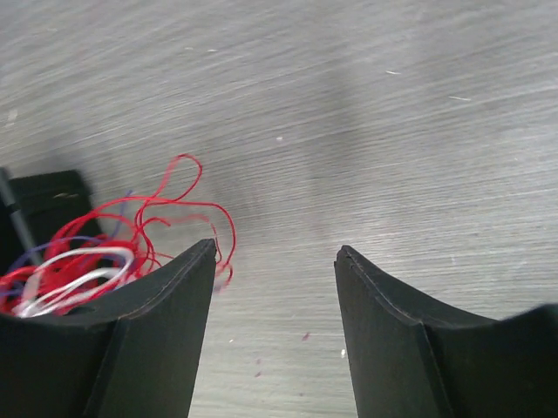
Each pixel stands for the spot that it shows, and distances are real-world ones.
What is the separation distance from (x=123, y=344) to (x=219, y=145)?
0.24 meters

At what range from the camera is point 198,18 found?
272mm

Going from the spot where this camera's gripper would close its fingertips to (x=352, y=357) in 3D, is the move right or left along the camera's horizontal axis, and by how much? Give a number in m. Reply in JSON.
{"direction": "right", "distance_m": 0.027}

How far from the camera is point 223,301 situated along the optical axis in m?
0.33

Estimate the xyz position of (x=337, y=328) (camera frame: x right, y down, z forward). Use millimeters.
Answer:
(50, 104, 295)

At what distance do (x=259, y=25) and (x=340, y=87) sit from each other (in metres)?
0.08

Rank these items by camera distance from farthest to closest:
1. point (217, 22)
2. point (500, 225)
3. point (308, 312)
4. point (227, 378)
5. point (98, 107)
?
1. point (227, 378)
2. point (98, 107)
3. point (308, 312)
4. point (217, 22)
5. point (500, 225)

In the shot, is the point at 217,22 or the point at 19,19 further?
the point at 19,19

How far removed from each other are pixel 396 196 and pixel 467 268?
7.4 centimetres

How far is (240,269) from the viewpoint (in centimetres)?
31.4

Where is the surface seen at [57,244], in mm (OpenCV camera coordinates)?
(-201, 32, 305)

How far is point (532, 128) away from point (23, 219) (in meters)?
0.39

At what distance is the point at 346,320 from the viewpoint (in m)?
0.12

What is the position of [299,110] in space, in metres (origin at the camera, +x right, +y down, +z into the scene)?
(0.015, -0.076, 0.262)

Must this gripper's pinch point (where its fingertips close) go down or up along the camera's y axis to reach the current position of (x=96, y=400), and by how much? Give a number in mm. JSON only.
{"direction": "down", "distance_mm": 16}

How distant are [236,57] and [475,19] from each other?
0.17 meters

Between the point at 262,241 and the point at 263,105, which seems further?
the point at 262,241

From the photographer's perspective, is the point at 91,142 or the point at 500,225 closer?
the point at 500,225

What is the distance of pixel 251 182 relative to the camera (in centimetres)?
29.0

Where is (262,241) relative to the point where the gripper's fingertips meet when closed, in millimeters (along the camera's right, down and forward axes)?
(-12, 11, 151)

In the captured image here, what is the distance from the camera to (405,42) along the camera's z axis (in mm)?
228

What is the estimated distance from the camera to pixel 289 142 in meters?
0.27

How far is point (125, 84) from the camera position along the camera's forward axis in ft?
1.01

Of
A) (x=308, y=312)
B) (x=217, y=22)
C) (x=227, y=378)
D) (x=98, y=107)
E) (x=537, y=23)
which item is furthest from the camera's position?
(x=227, y=378)

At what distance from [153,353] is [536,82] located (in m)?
0.26

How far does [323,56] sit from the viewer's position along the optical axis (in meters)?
0.25

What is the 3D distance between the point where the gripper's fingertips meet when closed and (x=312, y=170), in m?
0.13
